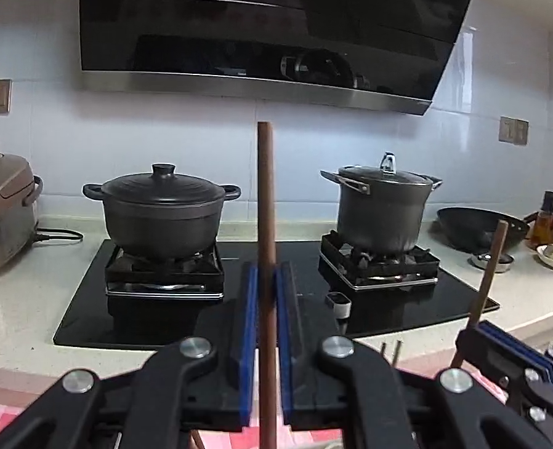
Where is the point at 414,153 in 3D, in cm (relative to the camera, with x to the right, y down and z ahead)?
(43.2, -21.5, 112.1)

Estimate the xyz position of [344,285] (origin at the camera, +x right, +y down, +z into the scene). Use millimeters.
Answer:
(139, 125, 766)

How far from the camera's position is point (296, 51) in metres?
0.80

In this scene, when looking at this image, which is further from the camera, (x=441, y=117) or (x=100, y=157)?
(x=441, y=117)

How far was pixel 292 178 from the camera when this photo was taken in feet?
3.43

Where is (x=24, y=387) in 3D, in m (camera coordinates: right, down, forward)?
(-0.336, 0.233, 0.399)

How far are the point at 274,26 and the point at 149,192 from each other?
451 millimetres

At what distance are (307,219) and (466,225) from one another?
46.7 cm

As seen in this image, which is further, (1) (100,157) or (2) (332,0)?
(1) (100,157)

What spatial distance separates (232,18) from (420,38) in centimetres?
46.7

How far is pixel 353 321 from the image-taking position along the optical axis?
62.9cm

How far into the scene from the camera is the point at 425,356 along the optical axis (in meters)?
0.54

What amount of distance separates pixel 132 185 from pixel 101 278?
199mm

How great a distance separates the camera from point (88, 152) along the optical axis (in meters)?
0.89

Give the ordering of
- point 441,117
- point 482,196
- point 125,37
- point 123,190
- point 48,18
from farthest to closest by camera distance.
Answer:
point 482,196
point 441,117
point 48,18
point 125,37
point 123,190

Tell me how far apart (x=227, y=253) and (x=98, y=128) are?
0.46 metres

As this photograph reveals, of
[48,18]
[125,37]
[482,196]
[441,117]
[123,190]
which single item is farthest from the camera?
[482,196]

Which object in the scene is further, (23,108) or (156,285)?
(23,108)

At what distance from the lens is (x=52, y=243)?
2.656 ft

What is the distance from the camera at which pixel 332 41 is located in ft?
2.60

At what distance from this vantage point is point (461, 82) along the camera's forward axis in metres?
1.10

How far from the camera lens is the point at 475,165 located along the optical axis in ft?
3.93

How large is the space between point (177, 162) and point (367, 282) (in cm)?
56.0
